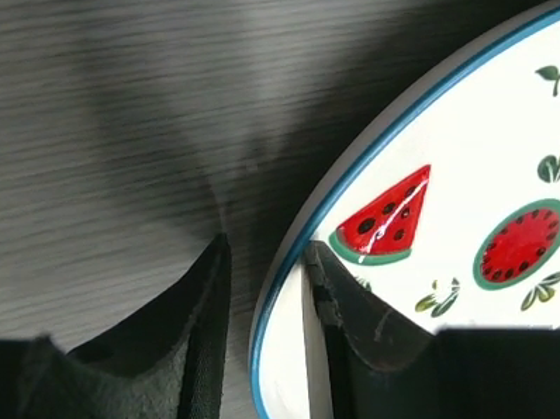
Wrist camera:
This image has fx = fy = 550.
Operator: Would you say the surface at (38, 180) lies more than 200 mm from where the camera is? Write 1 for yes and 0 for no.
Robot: 0
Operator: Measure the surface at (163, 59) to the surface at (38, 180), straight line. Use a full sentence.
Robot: distance from the surface at (163, 59) to the surface at (38, 180) is roughly 39 mm
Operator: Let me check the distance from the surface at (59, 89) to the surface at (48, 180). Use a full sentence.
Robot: The Euclidean distance from the surface at (59, 89) to the surface at (48, 180) measures 22 mm.
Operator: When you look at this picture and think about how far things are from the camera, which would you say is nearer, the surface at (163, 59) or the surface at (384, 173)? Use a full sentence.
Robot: Checking the surface at (163, 59) against the surface at (384, 173), the one with less depth is the surface at (163, 59).
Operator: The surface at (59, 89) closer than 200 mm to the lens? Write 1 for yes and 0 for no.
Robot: 1
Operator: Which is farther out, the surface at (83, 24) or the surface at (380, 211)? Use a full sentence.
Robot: Of the surface at (83, 24) and the surface at (380, 211), the one farther from the camera is the surface at (380, 211).
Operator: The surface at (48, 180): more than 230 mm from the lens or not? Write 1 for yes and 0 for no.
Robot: 0
